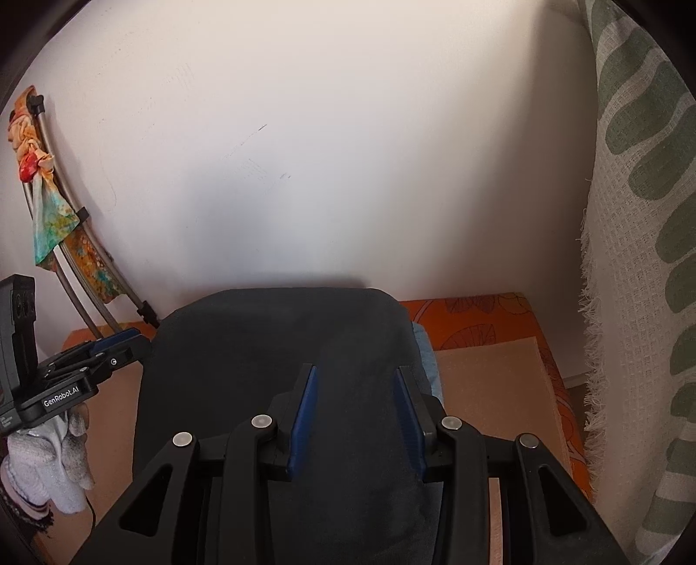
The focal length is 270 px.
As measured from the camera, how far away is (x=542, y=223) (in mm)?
246

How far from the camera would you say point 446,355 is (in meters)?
0.271

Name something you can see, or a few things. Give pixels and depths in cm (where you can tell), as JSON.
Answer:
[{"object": "green-striped white textile", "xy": [643, 260]}, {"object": "blue cloth", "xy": [428, 357]}, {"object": "orange floral sheet", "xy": [475, 317], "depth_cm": 30.6}]

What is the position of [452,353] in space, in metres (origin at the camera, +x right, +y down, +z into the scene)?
(0.108, 0.055, 0.271)

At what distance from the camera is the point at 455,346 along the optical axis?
0.280 m

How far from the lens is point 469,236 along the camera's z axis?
0.891 feet

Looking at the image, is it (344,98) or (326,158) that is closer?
(344,98)

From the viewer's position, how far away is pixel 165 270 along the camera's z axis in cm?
32.7

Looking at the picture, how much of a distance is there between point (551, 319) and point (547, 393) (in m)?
0.191

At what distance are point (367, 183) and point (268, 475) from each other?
245mm

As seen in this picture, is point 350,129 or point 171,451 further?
point 350,129

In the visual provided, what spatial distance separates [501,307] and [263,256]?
30.3 cm

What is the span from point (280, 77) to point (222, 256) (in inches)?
8.68

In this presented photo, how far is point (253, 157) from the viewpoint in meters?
0.224

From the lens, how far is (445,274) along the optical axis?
310 mm

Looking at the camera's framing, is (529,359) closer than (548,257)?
Yes

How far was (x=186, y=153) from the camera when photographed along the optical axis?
0.705 feet

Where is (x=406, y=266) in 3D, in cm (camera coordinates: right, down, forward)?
(6.4, -4.1, 30.6)
